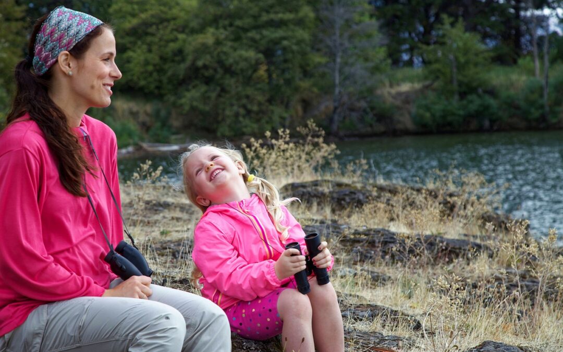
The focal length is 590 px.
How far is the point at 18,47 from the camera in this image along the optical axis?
26.8 meters

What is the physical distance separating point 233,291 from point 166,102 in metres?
31.4

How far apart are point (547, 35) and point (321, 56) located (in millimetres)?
13388

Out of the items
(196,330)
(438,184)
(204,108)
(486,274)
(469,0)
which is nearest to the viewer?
(196,330)

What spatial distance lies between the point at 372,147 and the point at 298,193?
18317 mm

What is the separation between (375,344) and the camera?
3158mm

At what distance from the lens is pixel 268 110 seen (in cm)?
3108

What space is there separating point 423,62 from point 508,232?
3717 centimetres

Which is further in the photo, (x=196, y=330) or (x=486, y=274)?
(x=486, y=274)

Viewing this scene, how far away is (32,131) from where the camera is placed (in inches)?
79.9

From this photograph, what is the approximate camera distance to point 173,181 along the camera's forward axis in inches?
417

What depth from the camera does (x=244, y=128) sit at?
2989 cm

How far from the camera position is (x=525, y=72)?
3519 cm

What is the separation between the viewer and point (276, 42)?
101ft

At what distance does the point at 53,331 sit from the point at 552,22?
131 feet

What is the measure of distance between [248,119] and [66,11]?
1112 inches

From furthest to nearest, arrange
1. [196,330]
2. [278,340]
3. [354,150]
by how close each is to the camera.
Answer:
[354,150] → [278,340] → [196,330]

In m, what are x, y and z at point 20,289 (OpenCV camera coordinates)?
(-0.86, 0.37, 1.95)

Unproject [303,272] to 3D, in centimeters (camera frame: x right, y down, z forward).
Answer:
(9, 41, 251)

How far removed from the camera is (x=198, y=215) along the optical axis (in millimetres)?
6699

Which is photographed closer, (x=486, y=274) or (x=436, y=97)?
(x=486, y=274)

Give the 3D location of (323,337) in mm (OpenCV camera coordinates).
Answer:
(188, 717, 2623)
